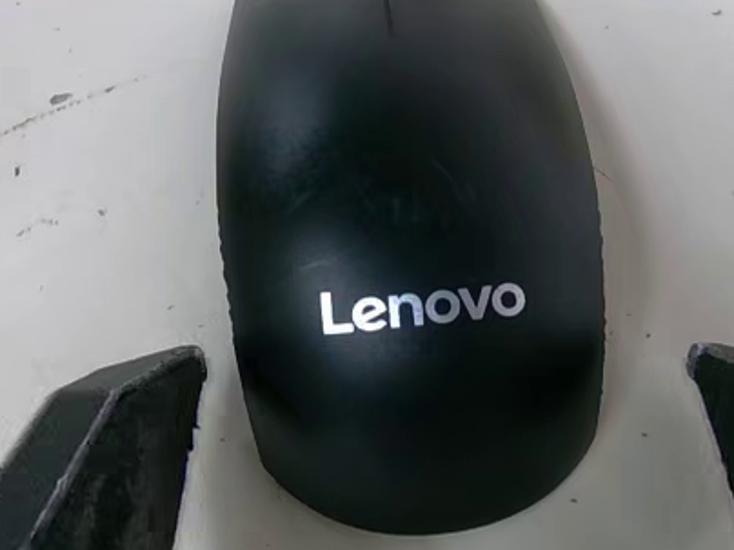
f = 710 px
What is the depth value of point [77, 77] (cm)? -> About 14.2 cm.
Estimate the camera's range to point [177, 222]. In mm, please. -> The camera is 124 mm from point [177, 222].
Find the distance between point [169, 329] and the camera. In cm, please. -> That's 11.4 cm.
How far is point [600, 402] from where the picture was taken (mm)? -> That's 104 mm.
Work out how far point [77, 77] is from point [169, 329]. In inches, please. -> Roughly 2.4 in.
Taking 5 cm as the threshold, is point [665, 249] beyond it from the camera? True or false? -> True.
